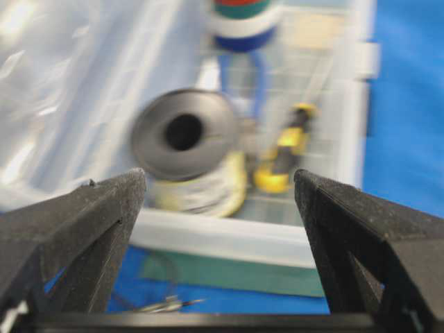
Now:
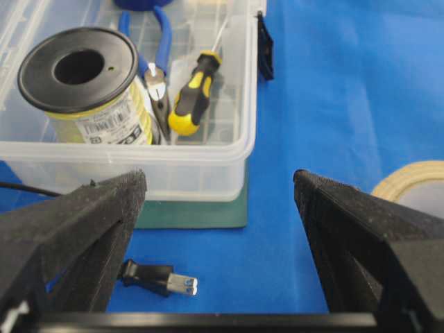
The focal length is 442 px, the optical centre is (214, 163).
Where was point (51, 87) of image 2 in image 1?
[155, 150]
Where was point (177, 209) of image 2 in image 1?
[261, 270]
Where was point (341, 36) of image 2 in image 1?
out of view
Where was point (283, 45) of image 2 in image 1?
[384, 99]
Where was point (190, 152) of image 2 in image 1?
[284, 230]
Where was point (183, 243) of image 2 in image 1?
[264, 307]
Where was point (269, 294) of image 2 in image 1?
out of view
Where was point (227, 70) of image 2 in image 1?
[323, 123]
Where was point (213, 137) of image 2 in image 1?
hidden
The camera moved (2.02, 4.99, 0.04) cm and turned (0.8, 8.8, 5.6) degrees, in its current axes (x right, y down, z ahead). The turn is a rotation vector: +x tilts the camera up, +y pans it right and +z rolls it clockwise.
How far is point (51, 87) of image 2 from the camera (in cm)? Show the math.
In image 1: (155, 150)
Lens distortion: small
Without the rotation = (155, 150) rotated by (-0.8, -8.8, -5.6) degrees = (83, 165)
Disparity in y = 165 - 87 = 78 px
Pixels from centre = 165 - 163 = 2 px
Depth = (focal length × move down - pixels from centre × move ahead) / disparity = (442 × 4.99 - 2 × 0.04) / 78 = (2205.58 - 0.08) / 78 = 2205.5 / 78 = 28.3 cm
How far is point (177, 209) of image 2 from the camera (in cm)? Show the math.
In image 1: (261, 270)
Lens distortion: small
Without the rotation = (261, 270) rotated by (-0.8, -8.8, -5.6) degrees = (204, 274)
Disparity in y = 274 - 209 = 65 px
Pixels from centre = 274 - 163 = 111 px
Depth = (focal length × move down - pixels from centre × move ahead) / disparity = (442 × 4.99 - 111 × 0.04) / 65 = (2205.58 - 4.44) / 65 = 2201.14 / 65 = 33.9 cm
